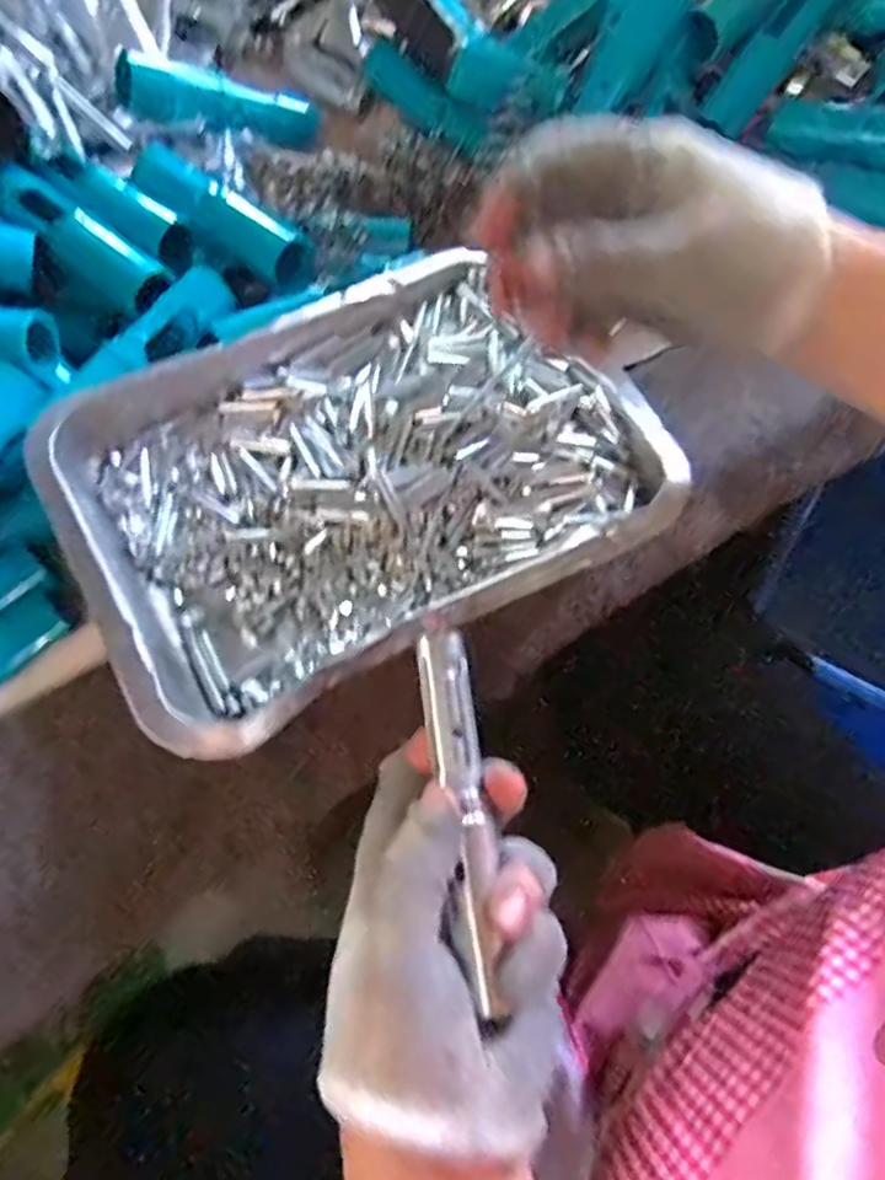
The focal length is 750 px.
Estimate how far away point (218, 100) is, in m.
0.439
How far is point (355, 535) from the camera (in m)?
0.324
